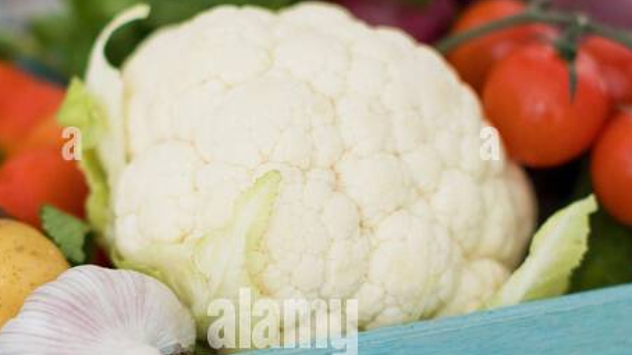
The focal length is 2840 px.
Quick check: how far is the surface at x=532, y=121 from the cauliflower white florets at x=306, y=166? 7.7 cm
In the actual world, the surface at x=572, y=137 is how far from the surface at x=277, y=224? 10.3 cm
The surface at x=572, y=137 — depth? 81.7 cm
